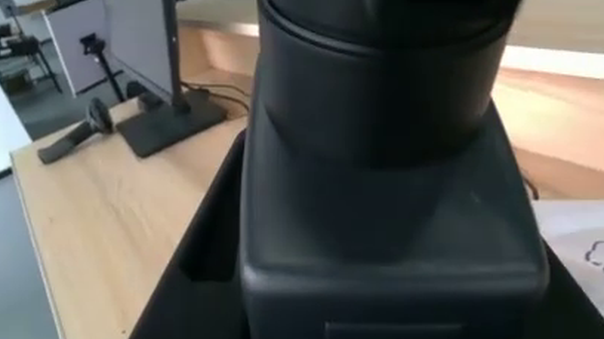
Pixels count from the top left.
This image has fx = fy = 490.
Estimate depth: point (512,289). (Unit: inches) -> Point (512,289) sits about 2.4 inches away.
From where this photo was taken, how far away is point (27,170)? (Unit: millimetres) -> Close to 857 millimetres.
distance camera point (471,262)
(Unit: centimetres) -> Estimated at 6.1 centimetres.
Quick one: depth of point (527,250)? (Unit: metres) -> It's about 0.062 metres away.
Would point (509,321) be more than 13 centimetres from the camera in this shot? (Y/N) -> N
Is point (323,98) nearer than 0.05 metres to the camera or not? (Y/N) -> N
